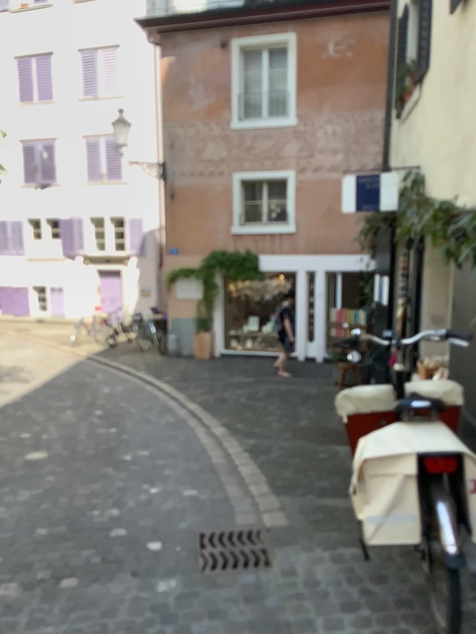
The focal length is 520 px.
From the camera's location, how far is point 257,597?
2344 millimetres

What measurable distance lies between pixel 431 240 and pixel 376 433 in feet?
6.14

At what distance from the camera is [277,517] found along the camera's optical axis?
10.4ft

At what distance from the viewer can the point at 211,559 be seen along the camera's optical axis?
270 centimetres

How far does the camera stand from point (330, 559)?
2.62m

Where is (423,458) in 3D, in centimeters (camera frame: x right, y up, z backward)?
(66, -51, -185)

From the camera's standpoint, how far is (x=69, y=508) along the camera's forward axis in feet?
11.3

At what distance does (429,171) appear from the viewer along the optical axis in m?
4.72

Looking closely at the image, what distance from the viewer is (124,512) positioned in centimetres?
333

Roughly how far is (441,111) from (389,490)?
12.1ft

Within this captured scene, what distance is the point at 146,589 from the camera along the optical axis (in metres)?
2.44

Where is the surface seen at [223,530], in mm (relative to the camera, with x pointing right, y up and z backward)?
(-93, -1265, -3041)

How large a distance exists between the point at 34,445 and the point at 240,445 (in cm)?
197

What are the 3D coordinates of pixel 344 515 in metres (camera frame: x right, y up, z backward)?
(0.64, -1.20, -3.11)

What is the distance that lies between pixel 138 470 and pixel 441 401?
110 inches

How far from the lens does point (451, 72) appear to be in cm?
417

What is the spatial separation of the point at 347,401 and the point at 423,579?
0.96 m
